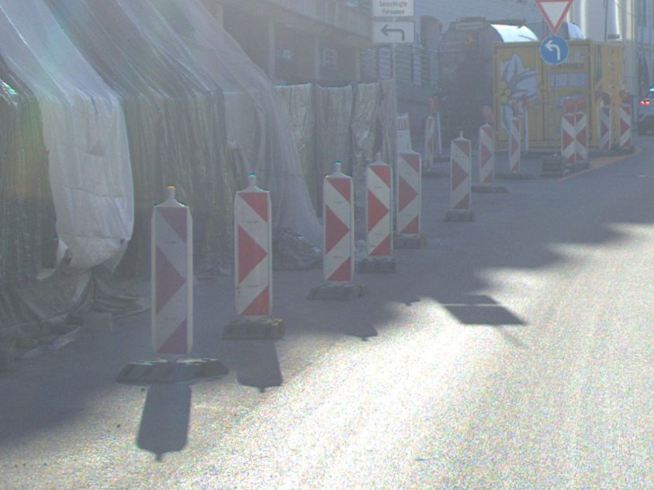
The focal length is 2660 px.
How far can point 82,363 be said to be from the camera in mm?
19693

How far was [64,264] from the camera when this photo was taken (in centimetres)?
2049

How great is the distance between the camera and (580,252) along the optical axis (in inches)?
1262

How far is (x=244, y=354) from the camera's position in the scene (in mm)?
20206

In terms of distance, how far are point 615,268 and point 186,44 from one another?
5362 mm

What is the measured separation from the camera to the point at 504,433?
15179mm

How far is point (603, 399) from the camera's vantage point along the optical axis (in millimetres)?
17029

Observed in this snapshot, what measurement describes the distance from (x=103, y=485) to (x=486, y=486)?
6.09ft

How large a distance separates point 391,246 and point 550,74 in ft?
117

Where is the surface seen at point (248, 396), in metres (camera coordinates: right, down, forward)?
(-0.50, 0.97, 17.15)

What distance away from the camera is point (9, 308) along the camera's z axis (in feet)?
58.3

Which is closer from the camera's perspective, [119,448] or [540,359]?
[119,448]

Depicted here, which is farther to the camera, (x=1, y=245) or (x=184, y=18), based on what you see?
(x=184, y=18)

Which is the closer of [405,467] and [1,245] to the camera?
[405,467]

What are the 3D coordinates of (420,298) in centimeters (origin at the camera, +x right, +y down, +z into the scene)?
(91, 51, 2596)

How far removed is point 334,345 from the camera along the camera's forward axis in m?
21.0

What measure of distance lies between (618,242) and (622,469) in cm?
2056

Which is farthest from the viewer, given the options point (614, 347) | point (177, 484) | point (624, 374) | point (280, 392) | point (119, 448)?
point (614, 347)

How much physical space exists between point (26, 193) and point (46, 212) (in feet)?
2.09

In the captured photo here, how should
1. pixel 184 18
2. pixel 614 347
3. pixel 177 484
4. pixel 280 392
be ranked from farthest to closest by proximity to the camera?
1. pixel 184 18
2. pixel 614 347
3. pixel 280 392
4. pixel 177 484

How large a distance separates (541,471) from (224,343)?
7.90m

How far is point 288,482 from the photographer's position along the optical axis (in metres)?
13.0

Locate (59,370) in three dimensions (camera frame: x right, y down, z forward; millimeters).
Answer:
(-1900, 889, 19075)
